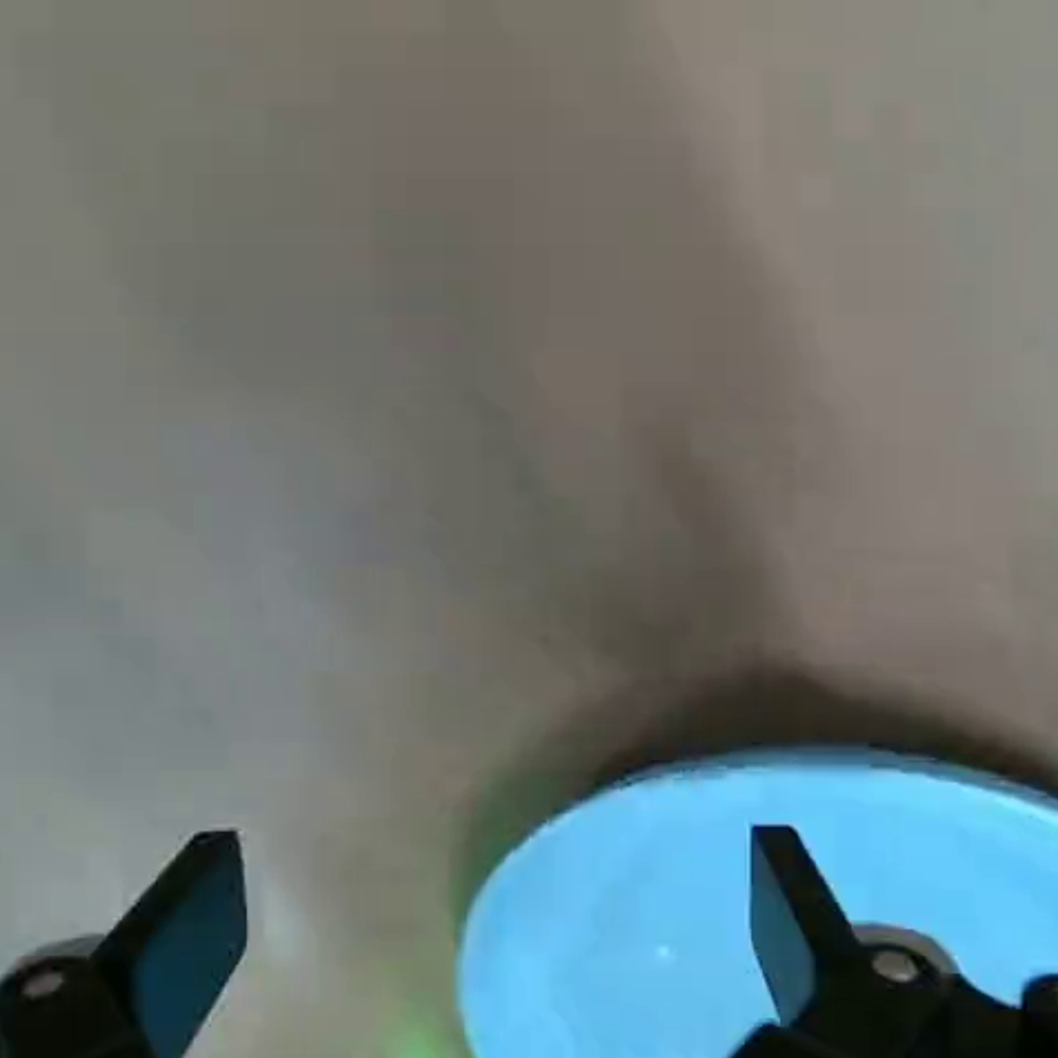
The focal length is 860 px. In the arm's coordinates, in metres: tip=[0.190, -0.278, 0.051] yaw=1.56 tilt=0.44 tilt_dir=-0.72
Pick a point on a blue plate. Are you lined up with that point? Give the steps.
Blue plate: pixel (605, 950)
Where the gripper would land: (579, 679)
Error right in the image ≈ 0.009 m
Error up in the image ≈ -0.082 m
Image right, in the arm's axes = (cos(yaw), sin(yaw)) = (cos(1.56), sin(1.56)) = (0.011, 1.000)
Image up, in the arm's axes = (-sin(yaw), cos(yaw)) = (-1.000, 0.011)
Move = error right × image right + error up × image up = 0.009 × (0.011, 1.000) + (-0.082) × (-1.000, 0.011) = (0.082, 0.008) m
New position = tip + move = (0.190, -0.278) + (0.082, 0.008) = (0.272, -0.270) m
Length of the move = √(0.082² + 0.008²) = 0.082 m
Lined up (within 0.02 m)? 0.082 ≥ 0.02, so no
